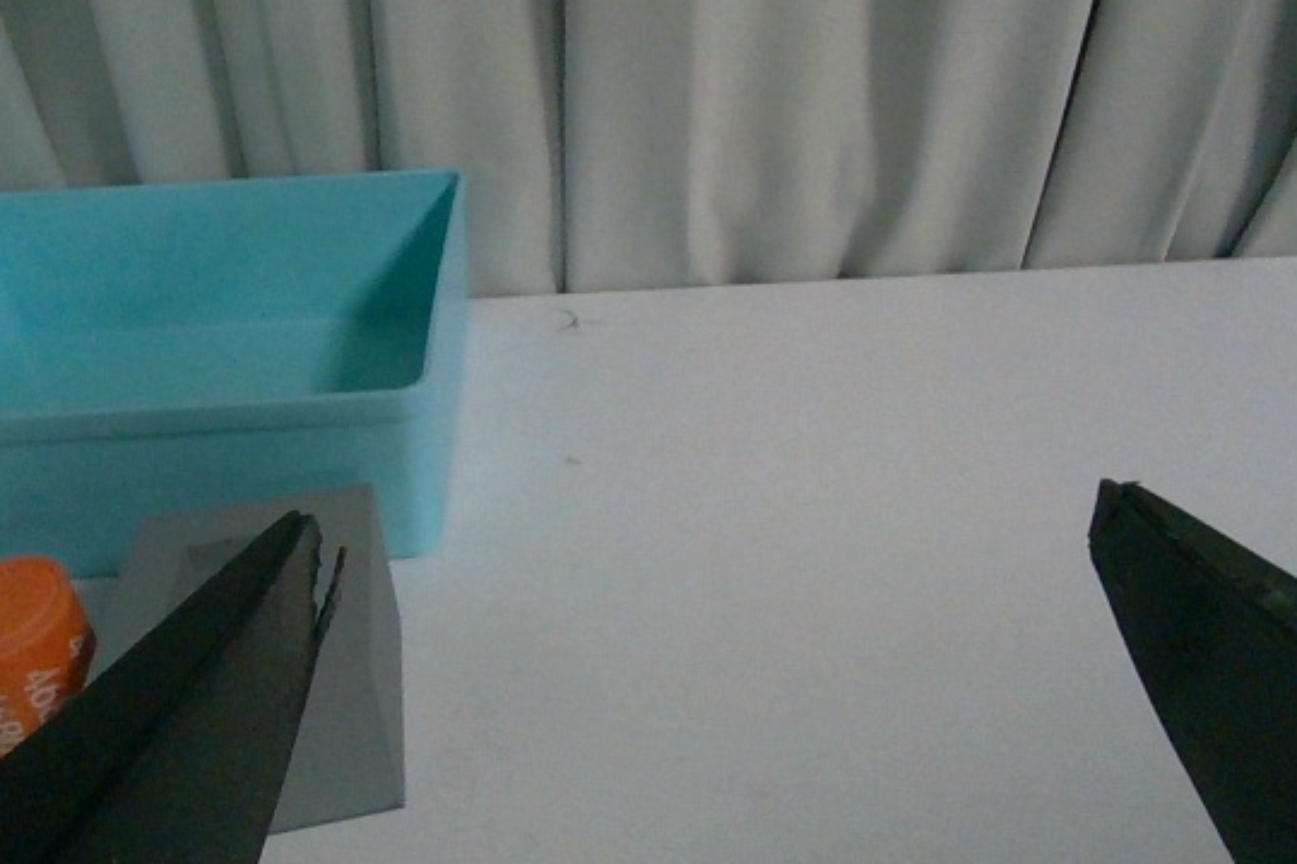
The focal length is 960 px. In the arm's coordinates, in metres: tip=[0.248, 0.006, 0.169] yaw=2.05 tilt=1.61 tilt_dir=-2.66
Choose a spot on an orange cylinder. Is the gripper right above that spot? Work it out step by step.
Orange cylinder: at (3, 636)
Where the gripper would land: below the image
Error right in the image ≈ -0.211 m
Error up in the image ≈ 0.150 m
Image right, in the arm's axes = (cos(yaw), sin(yaw)) = (cos(2.05), sin(2.05)) = (-0.461, 0.887)
Image up, in the arm's axes = (-sin(yaw), cos(yaw)) = (-0.887, -0.461)
Move = error right × image right + error up × image up = -0.211 × (-0.461, 0.887) + 0.150 × (-0.887, -0.461) = (-0.036, -0.256) m
Goal = tip + move = (0.248, 0.006) + (-0.036, -0.256) = (0.212, -0.250) m
Distance to move = √((-0.036)² + (-0.256)²) = 0.259 m
Lined up (within 0.02 m)? 0.259 ≥ 0.02, so no
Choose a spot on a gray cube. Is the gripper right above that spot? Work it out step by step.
Gray cube: at (345, 761)
Where the gripper would land: below the image
Error right in the image ≈ -0.101 m
Error up in the image ≈ 0.139 m
Image right, in the arm's axes = (cos(yaw), sin(yaw)) = (cos(2.05), sin(2.05)) = (-0.461, 0.887)
Image up, in the arm's axes = (-sin(yaw), cos(yaw)) = (-0.887, -0.461)
Move = error right × image right + error up × image up = -0.101 × (-0.461, 0.887) + 0.139 × (-0.887, -0.461) = (-0.077, -0.154) m
Goal = tip + move = (0.248, 0.006) + (-0.077, -0.154) = (0.171, -0.148) m
Distance to move = √((-0.077)² + (-0.154)²) = 0.172 m
Lined up (within 0.02 m)? 0.172 ≥ 0.02, so no
